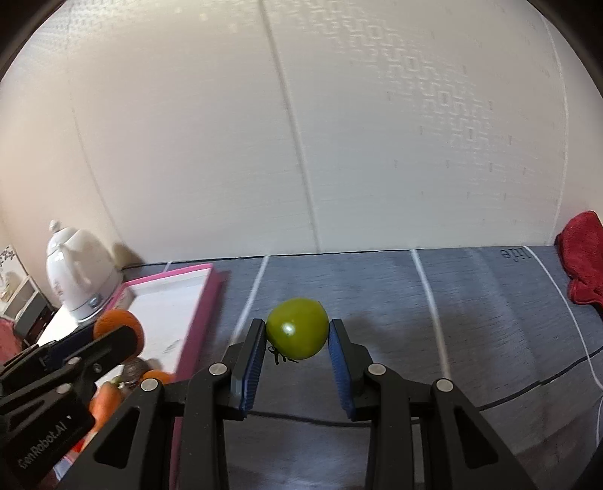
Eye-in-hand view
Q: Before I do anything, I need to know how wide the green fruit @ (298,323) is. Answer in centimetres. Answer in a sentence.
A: The estimated width of the green fruit @ (298,323) is 3.0cm.
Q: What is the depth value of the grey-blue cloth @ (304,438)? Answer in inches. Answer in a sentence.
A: Seen from the camera, the grey-blue cloth @ (304,438) lies at a depth of 5.3in.
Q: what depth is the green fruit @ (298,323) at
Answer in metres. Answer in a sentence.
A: The green fruit @ (298,323) sits 0.103m from the camera.
